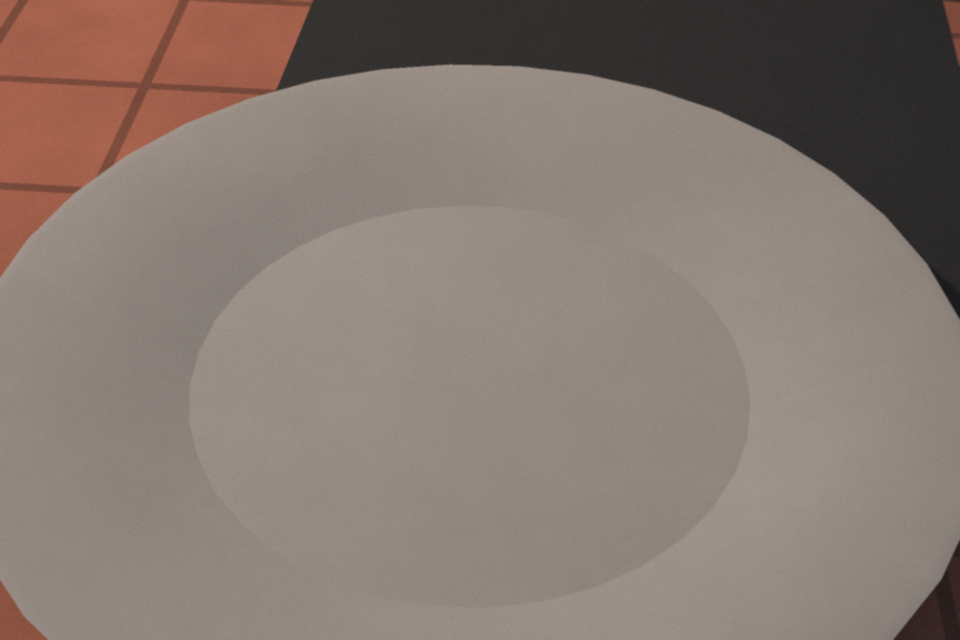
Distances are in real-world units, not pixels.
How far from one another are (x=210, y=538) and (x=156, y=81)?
0.20m

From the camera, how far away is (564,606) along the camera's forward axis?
11.69 inches

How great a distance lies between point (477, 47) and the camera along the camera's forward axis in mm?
472

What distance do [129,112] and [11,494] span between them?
17.4 centimetres

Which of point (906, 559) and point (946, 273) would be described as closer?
point (906, 559)

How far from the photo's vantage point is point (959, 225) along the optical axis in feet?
1.32

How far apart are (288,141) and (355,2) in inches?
4.22

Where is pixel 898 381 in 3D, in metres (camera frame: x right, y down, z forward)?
(0.101, 0.015, 0.335)

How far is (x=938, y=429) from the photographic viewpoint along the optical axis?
320 mm

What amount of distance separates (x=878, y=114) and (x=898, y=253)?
96 millimetres

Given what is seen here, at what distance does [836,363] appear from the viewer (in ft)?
1.13

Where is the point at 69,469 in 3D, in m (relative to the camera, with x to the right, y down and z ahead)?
(-0.093, 0.034, 0.314)

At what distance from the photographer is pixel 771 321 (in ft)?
1.18

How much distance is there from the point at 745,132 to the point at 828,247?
5.0 cm

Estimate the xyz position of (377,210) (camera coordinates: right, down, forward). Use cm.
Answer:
(-3.0, -3.2, 39.8)

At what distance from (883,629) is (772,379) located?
0.09m

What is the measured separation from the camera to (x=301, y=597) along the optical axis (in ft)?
0.97

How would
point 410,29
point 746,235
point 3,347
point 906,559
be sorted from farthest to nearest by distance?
point 410,29, point 746,235, point 3,347, point 906,559

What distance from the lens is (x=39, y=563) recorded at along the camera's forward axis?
0.948 feet

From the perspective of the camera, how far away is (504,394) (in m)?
0.34

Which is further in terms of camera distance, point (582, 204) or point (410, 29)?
point (410, 29)

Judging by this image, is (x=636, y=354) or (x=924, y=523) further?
(x=636, y=354)

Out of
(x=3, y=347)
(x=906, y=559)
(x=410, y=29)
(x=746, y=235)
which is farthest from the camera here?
(x=410, y=29)
